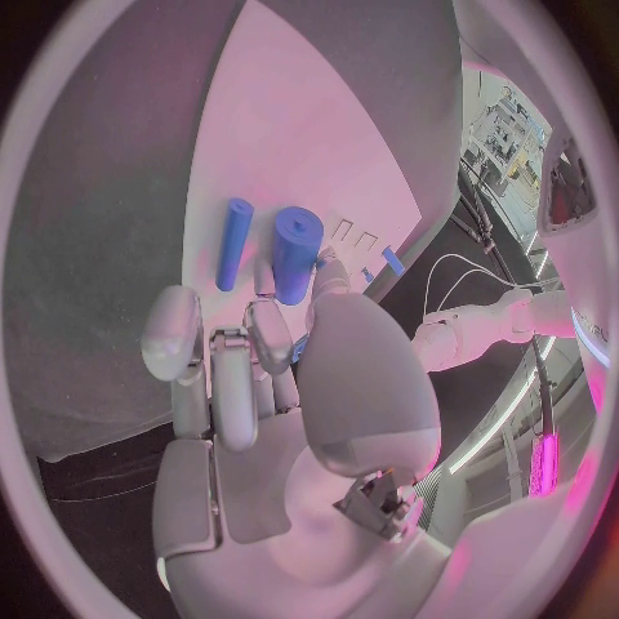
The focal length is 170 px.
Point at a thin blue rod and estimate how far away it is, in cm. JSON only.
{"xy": [234, 244], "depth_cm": 9.5}
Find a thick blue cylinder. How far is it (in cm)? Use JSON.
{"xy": [295, 252], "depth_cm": 10.4}
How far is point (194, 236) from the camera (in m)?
0.086
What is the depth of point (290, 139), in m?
0.079
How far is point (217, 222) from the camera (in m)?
0.090
